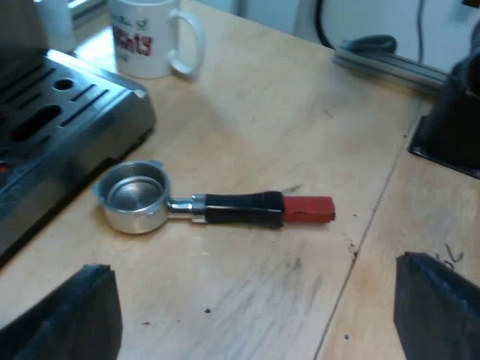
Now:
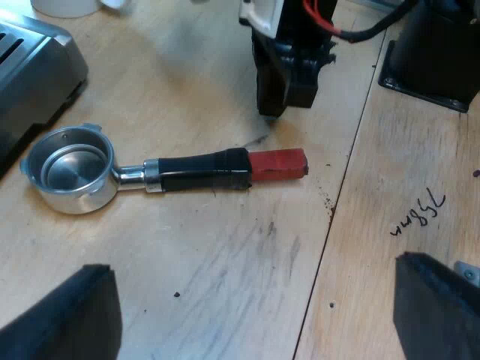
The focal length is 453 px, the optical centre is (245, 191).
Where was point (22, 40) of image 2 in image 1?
[108, 90]
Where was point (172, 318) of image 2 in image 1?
[202, 329]
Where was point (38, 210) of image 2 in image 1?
[101, 227]
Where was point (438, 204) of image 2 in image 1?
[455, 259]
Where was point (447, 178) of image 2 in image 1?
[467, 239]
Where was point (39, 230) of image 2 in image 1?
[100, 244]
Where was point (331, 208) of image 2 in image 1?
[354, 253]
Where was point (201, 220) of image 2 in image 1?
[236, 250]
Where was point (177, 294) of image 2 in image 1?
[208, 310]
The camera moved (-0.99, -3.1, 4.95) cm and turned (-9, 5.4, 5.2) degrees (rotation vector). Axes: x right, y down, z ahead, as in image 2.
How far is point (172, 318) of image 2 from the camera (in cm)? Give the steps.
Match in image 1: (202, 329)
Lens distortion: small
With the camera's turn undone = (202, 329) rotated by (9, -5.4, -5.2) degrees = (170, 261)
Parallax in y = 261 − 318 = -57 px
Pixels from centre = 261 − 191 = 70 px
Depth = (focal length × move down − pixels from centre × move ahead) / parallax = (453 × (-3.1) − 70 × 4.95) / (-57) = (-1404.3 − 346.5) / (-57) = -1750.8 / (-57) = 30.7 cm
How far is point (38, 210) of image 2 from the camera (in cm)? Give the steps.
Match in image 1: (101, 227)
Lens distortion: small
With the camera's turn undone = (101, 227) rotated by (9, -5.4, -5.2) degrees = (54, 171)
Parallax in y = 171 − 210 = -39 px
Pixels from centre = 171 − 191 = -20 px
Depth = (focal length × move down − pixels from centre × move ahead) / parallax = (453 × (-3.1) − (-20) × 4.95) / (-39) = (-1404.3 − (-99)) / (-39) = -1305.3 / (-39) = 33.5 cm
